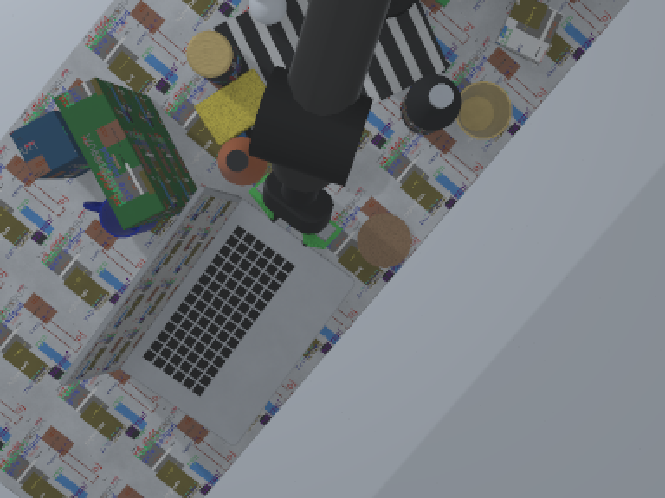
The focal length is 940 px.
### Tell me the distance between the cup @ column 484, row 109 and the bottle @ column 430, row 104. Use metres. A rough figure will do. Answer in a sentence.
It comes to 0.3 metres.

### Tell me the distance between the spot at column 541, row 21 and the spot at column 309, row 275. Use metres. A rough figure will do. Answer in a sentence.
It comes to 0.5 metres.

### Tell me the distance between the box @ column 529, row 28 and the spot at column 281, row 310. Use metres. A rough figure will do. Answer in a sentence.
It comes to 0.6 metres.

